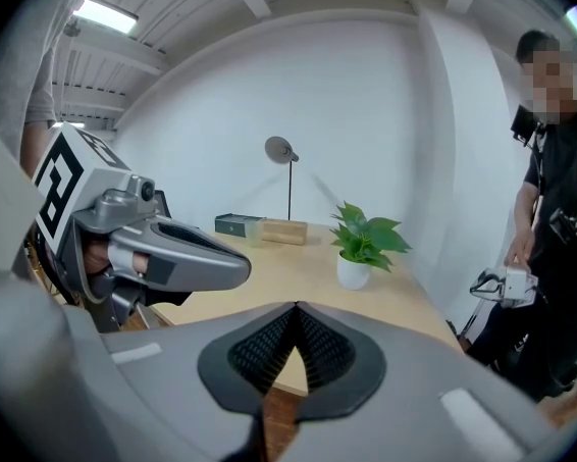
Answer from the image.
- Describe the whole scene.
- A light wooden table stands in a white-walled room, with a leafy green plant in a white pot, a lamp and a couple of boxes on it. On the left, a hand holds a grey gripper device with a black-and-white square marker on it. On the right stands a person in dark clothes whose face is blurred out, and the dark fingertips of the camera's own gripper show at the bottom.
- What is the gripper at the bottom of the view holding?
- Nothing, it's empty.
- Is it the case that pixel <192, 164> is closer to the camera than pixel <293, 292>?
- no
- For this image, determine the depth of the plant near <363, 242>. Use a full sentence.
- In camera coordinates, the plant near <363, 242> has a depth of 32 cm.
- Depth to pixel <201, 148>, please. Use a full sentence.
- Pixel <201, 148> appears at a camera distance of 129 cm.
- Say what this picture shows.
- A wide-angle view from a gripper faces a light wooden table with a potted plant, a lamp and boxes on it, with another gripper device on the left and a person on the right.
